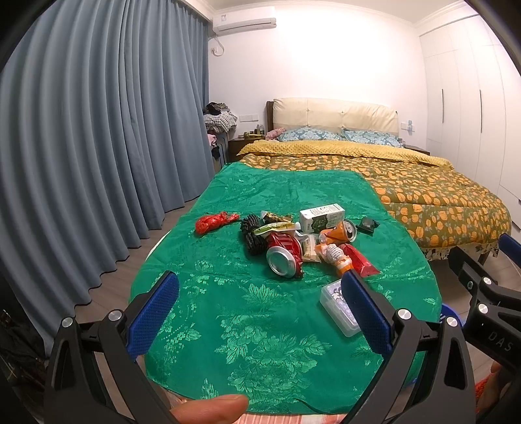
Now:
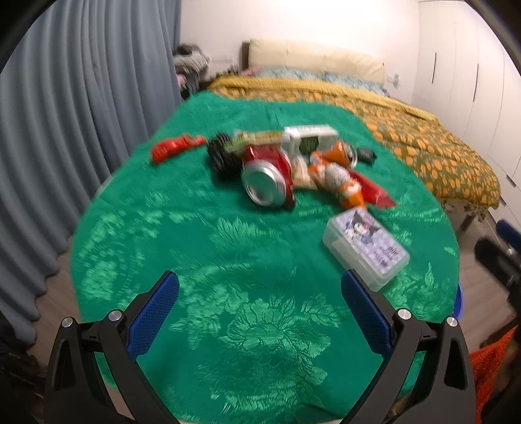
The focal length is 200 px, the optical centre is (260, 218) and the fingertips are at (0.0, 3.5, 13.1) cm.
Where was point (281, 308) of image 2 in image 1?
[286, 342]
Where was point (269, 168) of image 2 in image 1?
[285, 250]
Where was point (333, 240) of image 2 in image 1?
[325, 301]
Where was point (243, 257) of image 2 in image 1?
[265, 311]
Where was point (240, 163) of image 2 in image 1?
[265, 243]
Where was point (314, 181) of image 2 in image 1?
[318, 256]
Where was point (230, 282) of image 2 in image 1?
[256, 325]
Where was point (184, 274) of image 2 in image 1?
[225, 319]
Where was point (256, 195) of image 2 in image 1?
[276, 269]
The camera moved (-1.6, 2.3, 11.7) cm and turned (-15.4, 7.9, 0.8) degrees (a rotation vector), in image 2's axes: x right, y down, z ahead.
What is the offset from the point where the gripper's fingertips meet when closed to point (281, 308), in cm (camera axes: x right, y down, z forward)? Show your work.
In image 1: (286, 342)
Lens distortion: too large to triangulate
Depth by eye ≈ 16.7 cm
Right of the camera ≈ 1.9 cm
Down from the camera ≈ 8.1 cm
From the fingertips = (right, down, depth) − fingertips = (1.9, 8.1, 16.7) − (0.0, 3.5, 13.1) = (1.9, 4.6, 3.6) cm
Is that point where the fingertips would close? no
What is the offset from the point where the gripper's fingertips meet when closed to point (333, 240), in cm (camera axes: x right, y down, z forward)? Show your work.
In image 1: (325, 301)
Lens distortion: too large to triangulate
Depth by eye ≈ 19.9 cm
Right of the camera ≈ 7.7 cm
Down from the camera ≈ 2.3 cm
From the fingertips = (right, down, depth) − fingertips = (7.7, 2.3, 19.9) − (0.0, 3.5, 13.1) = (7.7, -1.2, 6.8) cm
Is that point where the fingertips would close? no
